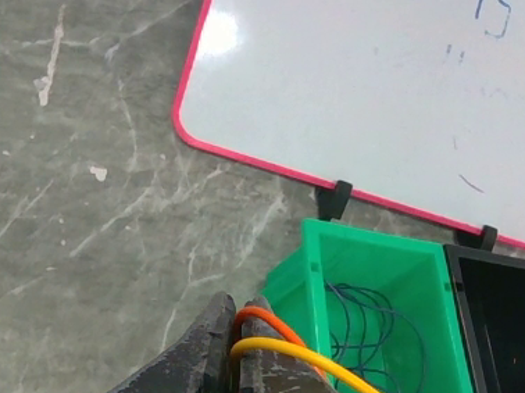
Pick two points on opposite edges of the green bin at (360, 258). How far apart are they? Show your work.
Physical size: about 10.9 cm
Edges: (363, 365), (437, 243)
Size in pixels = sqrt((437 - 363)^2 + (365 - 243)^2) = 143 px
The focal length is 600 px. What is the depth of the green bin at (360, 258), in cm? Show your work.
Distance from the camera = focal length * physical size / size in pixels = 600 * 10.9 / 143 = 45.7 cm
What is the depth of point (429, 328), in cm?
42.9
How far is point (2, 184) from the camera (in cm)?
39.7
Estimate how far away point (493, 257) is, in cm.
46.5
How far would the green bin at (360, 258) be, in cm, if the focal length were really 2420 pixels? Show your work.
Distance from the camera = focal length * physical size / size in pixels = 2420 * 10.9 / 143 = 184.5 cm
